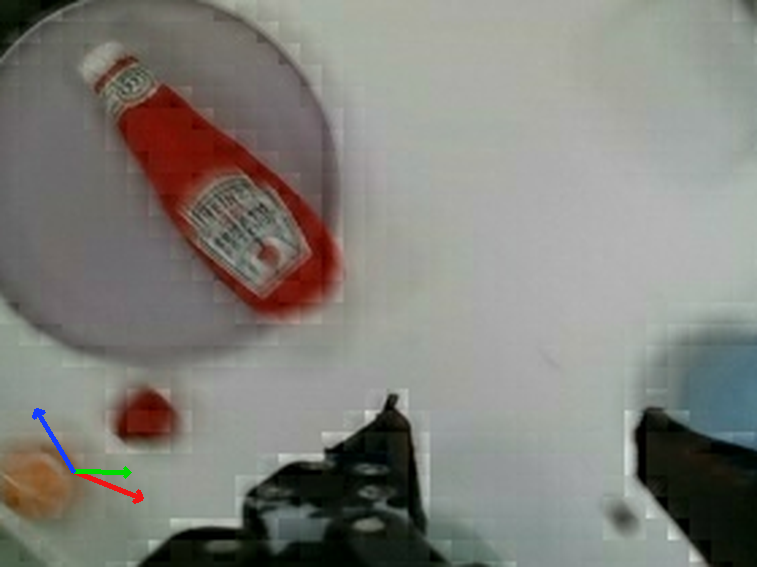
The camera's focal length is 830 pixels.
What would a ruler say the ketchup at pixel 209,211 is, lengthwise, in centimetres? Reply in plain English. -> Along its longest axis, the ketchup at pixel 209,211 measures 21.5 cm.
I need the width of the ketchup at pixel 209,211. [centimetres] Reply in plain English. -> The ketchup at pixel 209,211 is approximately 6.2 cm in width.
